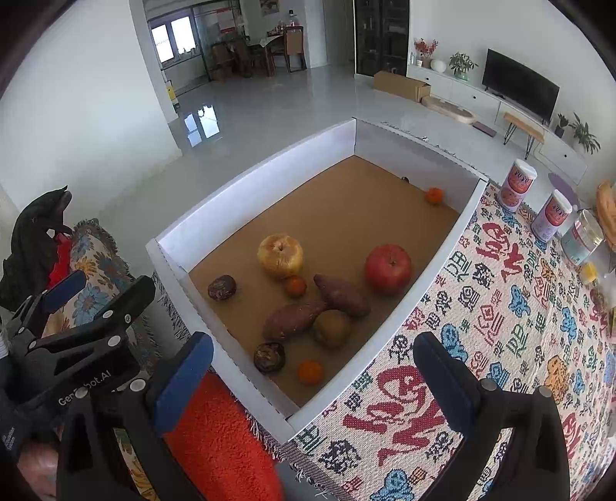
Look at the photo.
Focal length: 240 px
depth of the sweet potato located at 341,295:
11 in
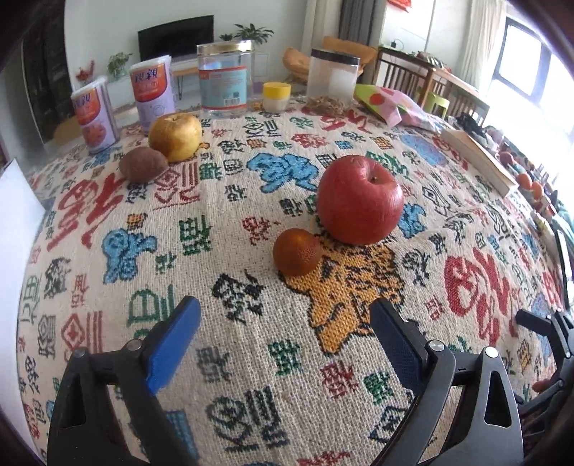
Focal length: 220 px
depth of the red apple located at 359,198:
5 in
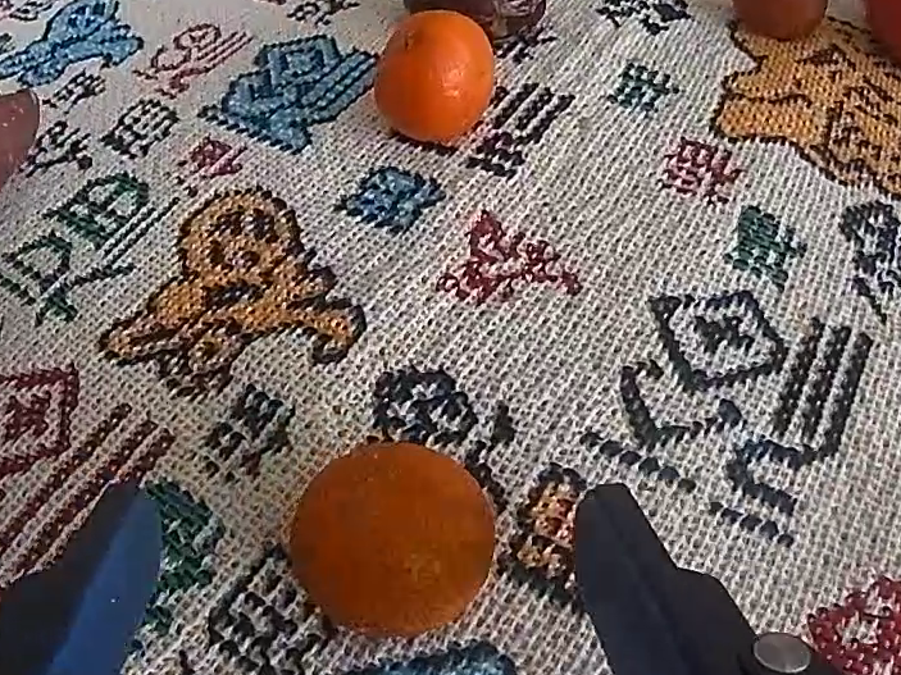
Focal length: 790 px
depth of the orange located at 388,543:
4 in
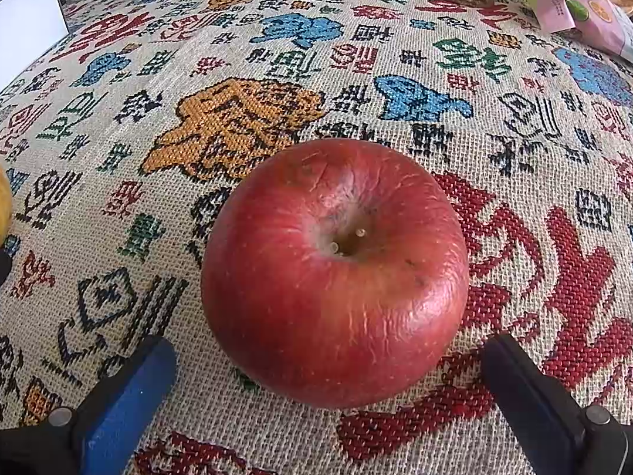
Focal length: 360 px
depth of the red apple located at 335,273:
3 in
